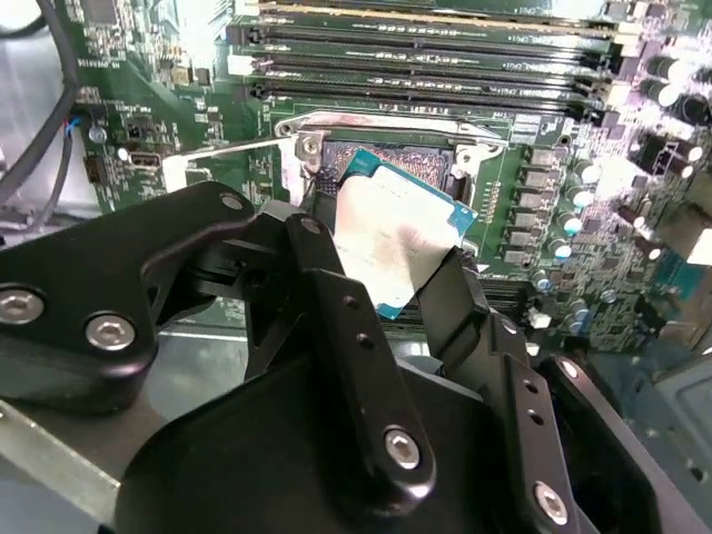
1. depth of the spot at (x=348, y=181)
I'd estimate 13.6 centimetres.
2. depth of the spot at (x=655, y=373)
I'd estimate 21.9 centimetres.
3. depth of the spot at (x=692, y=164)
I'd estimate 19.5 centimetres.
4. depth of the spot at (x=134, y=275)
I'd estimate 7.2 centimetres.
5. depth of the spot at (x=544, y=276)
I'd estimate 22.9 centimetres.
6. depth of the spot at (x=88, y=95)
I'd estimate 19.4 centimetres.
